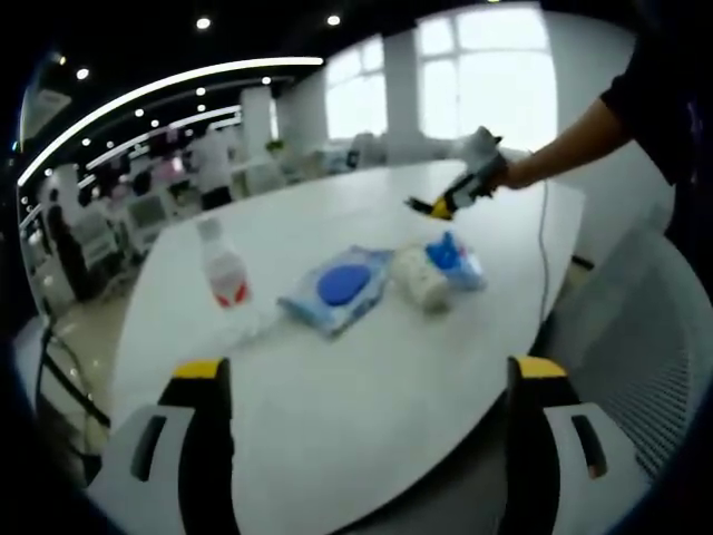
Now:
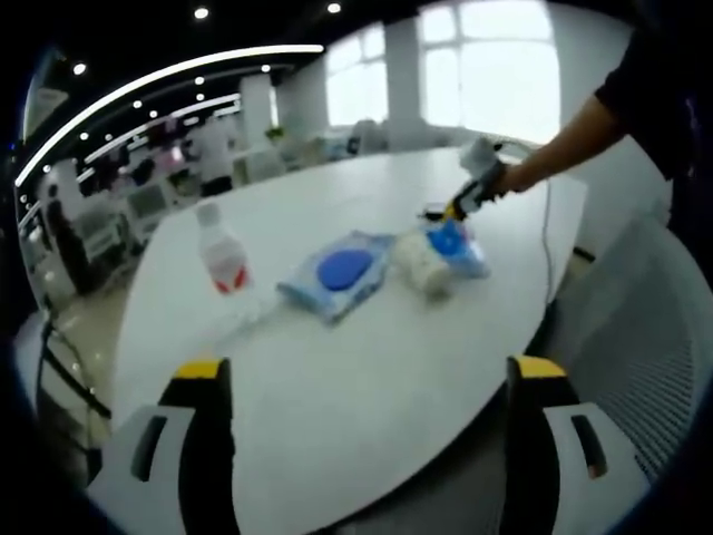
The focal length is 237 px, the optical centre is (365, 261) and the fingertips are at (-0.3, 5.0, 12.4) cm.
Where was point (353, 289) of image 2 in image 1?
[352, 304]
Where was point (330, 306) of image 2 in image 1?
[329, 321]
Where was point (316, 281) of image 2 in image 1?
[316, 296]
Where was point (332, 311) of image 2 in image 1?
[331, 326]
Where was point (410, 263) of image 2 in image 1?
[408, 278]
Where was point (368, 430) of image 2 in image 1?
[367, 440]
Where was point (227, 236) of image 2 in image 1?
[228, 251]
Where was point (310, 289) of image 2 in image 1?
[309, 303]
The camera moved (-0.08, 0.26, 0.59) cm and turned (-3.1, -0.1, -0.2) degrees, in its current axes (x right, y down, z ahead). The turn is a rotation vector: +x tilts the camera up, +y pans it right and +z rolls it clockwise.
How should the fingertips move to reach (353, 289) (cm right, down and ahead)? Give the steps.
In image 1: (352, 304)
Lens distortion: small
With the camera's turn undone = (352, 304) rotated by (3.1, 0.1, 0.2) degrees = (352, 291)
Parallax in y = 291 - 289 = 2 px, too small to triangulate
Depth by eye ≈ 34.6 cm
Right of the camera = (x - centre x) * depth / focal length = (353 - 365) * 34.6 / 237 = -1.8 cm
Down from the camera = (y - centre y) * depth / focal length = (289 - 261) * 34.6 / 237 = 4.1 cm
From the fingertips = (right, down, depth) - fingertips = (-1.8, 4.1, 34.6) - (-0.3, 5.0, 12.4) = (-1.5, -0.9, 22.2) cm
Between the fingers? no
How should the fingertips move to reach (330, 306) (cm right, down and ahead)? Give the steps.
In image 1: (329, 321)
Lens distortion: small
With the camera's turn undone = (329, 321) rotated by (3.1, 0.1, 0.2) degrees = (330, 307)
Parallax in y = 307 - 306 = 1 px, too small to triangulate
Depth by eye ≈ 31.3 cm
Right of the camera = (x - centre x) * depth / focal length = (330 - 365) * 31.3 / 237 = -4.6 cm
Down from the camera = (y - centre y) * depth / focal length = (306 - 261) * 31.3 / 237 = 5.9 cm
From the fingertips = (right, down, depth) - fingertips = (-4.6, 5.9, 31.3) - (-0.3, 5.0, 12.4) = (-4.3, 0.9, 18.9) cm
Between the fingers? no
